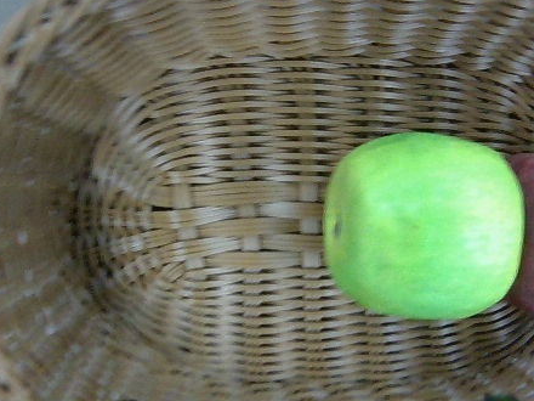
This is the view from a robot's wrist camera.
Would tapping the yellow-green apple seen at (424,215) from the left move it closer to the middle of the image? no
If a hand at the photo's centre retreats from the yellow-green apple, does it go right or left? left
